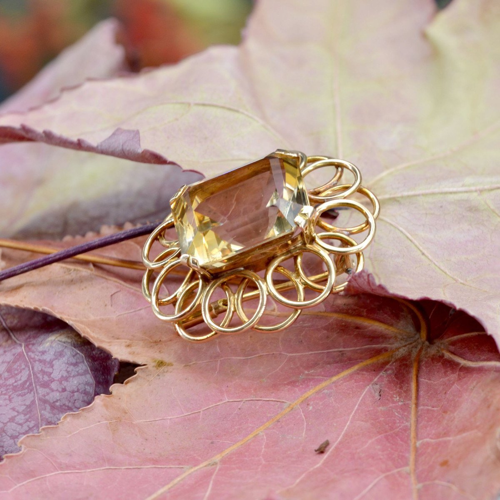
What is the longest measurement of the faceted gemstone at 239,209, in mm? ~17 mm
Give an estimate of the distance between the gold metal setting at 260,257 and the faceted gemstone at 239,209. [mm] ~7 mm
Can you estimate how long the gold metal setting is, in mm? ~31 mm
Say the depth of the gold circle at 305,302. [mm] ~96 mm
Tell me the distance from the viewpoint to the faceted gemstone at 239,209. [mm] ~104 mm
